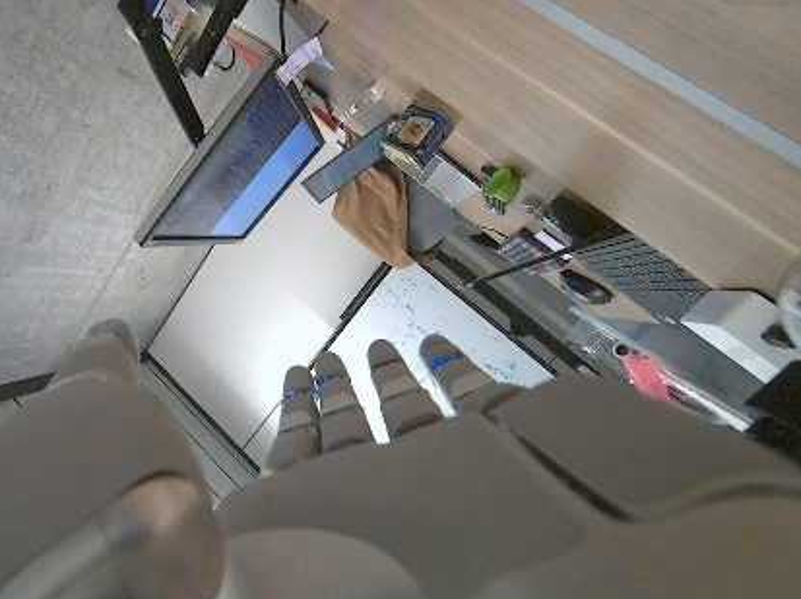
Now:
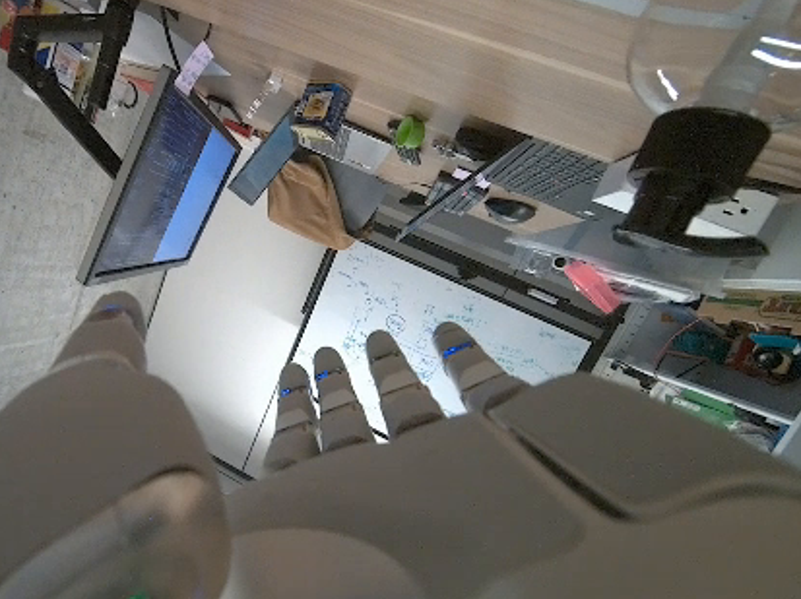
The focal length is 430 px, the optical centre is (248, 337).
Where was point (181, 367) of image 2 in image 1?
[204, 340]
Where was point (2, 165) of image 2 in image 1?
[89, 97]
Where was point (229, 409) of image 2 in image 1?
[243, 391]
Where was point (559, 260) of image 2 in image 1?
[621, 348]
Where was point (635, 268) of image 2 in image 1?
[700, 380]
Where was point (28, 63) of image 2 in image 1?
[138, 8]
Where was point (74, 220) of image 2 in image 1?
[144, 165]
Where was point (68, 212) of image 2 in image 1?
[140, 157]
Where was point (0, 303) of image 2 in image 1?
[57, 228]
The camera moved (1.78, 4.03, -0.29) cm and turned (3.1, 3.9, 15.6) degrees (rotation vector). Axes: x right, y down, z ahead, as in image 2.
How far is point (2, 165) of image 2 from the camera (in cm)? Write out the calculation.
Same point in image 1: (89, 97)
Lens distortion: small, but non-square pixels can throw off triangulation
Depth ≈ 129.0 cm
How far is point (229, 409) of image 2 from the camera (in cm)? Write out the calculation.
Same point in image 1: (243, 391)
Lens distortion: small
Corrected for the turn = (243, 391) rotated by (-3.1, -3.9, -15.6) degrees = (232, 418)
Disparity in y = 418 - 409 = 9 px, too small to triangulate
Depth ≈ 255.0 cm
